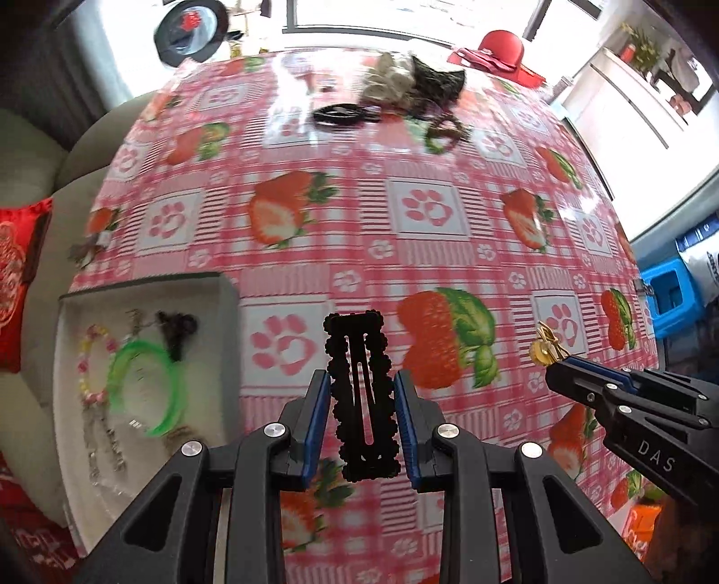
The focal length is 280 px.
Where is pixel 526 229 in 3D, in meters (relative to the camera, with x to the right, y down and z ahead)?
(0.179, -0.083, 0.255)

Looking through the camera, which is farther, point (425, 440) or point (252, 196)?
point (252, 196)

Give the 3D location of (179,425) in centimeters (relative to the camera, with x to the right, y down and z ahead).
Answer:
(-13.8, 9.1, 16.3)

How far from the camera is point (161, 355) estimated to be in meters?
0.176

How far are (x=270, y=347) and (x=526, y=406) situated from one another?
0.216m

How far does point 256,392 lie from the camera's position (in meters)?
0.182

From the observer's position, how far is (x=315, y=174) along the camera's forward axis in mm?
247

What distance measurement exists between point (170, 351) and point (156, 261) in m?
0.093

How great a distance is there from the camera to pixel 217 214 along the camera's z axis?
0.737ft

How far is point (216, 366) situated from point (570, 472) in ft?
1.103

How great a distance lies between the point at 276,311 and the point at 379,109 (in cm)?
28.1

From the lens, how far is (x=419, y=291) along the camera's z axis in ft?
0.719

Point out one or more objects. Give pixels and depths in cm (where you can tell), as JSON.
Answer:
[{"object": "pastel bead bracelet", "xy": [92, 355]}, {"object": "white tray", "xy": [227, 297], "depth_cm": 17.6}, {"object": "black scalloped snap hair clip", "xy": [362, 395]}, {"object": "black ring-shaped accessory", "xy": [339, 115]}, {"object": "green bangle", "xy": [173, 395]}, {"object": "pink strawberry-and-paw-print tablecloth", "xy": [423, 252], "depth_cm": 23.1}]

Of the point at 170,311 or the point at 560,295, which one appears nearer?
the point at 170,311

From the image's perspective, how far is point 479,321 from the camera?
0.216m

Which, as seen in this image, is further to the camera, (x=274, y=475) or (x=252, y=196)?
(x=252, y=196)

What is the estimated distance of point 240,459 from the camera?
2.42 inches

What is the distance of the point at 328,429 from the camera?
180 millimetres
